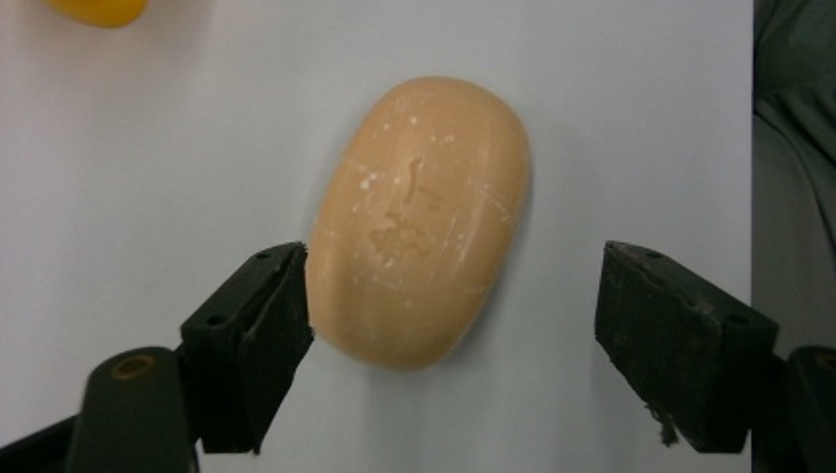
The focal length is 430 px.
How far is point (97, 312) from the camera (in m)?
0.149
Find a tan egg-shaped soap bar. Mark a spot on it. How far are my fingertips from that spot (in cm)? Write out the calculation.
Where the fingertips would meet: pixel (454, 265), depth ≈ 11.4 cm
Tan egg-shaped soap bar: pixel (417, 219), depth ≈ 11.9 cm
Ahead = object depth − fingertip depth = 11.9 − 11.4 = 0.5 cm
Right of the fingertips ≈ -1.0 cm
Down from the fingertips ≈ -1.2 cm
Distance = √(ahead² + right² + down²) = √(0.5² + (-1.0)² + (-1.2)²) = 1.6 cm
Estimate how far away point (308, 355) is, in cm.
14.4
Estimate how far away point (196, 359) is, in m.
0.065
